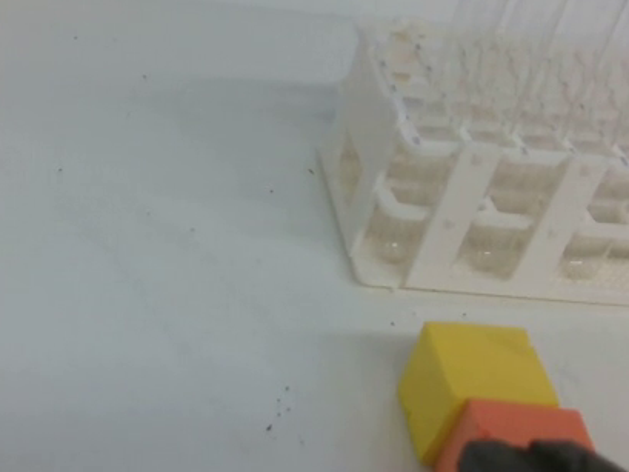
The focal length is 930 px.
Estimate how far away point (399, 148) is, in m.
0.372
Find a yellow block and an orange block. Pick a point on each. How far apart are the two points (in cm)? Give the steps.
Yellow block: at (462, 362), depth ≈ 32.0 cm
Orange block: at (517, 423), depth ≈ 29.7 cm
Difference in the image plane ≈ 2.0 cm
Depth difference = 32.0 − 29.7 = 2.3 cm
Straight-line distance = √(difference in the image plane² + depth difference²) = √(2.0² + 2.3²) = 3.0 cm
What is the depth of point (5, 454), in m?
0.309
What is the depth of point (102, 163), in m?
0.460
